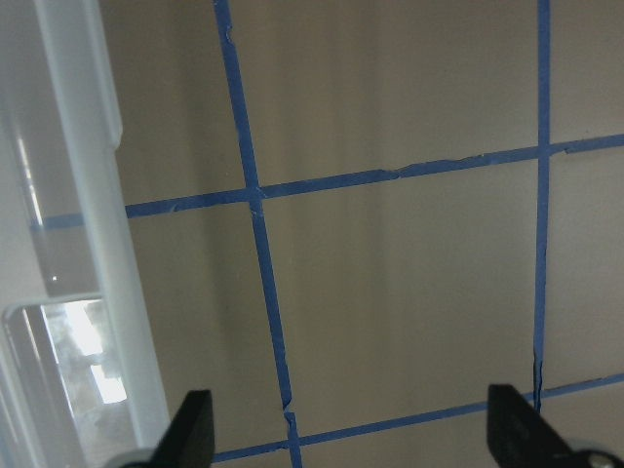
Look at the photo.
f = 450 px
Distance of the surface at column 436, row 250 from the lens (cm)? 38.5
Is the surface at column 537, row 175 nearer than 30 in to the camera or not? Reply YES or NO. YES
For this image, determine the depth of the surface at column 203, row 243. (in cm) 35.8
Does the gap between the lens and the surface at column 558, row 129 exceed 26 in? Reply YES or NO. NO
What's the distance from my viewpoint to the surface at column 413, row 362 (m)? 0.414
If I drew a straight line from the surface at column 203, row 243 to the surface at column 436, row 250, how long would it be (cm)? 19.3
